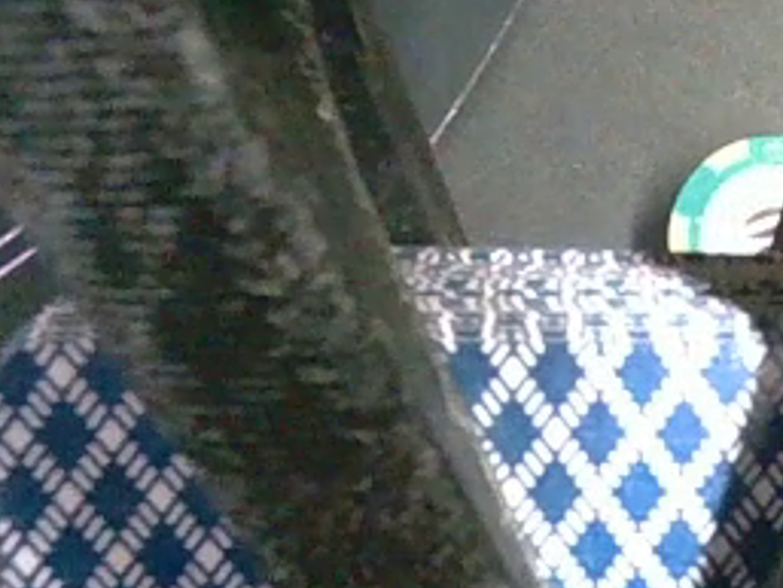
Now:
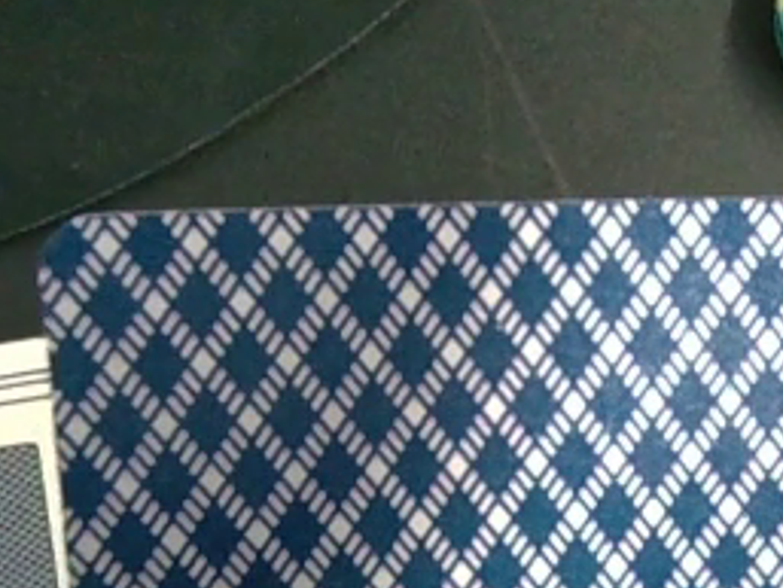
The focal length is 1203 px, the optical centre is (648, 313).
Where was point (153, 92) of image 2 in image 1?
hidden
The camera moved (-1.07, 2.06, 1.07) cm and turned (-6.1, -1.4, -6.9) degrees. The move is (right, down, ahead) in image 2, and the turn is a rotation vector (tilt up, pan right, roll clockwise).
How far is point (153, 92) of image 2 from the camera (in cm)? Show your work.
In image 1: hidden, so can't triangulate
Depth by eye ≈ 22.9 cm
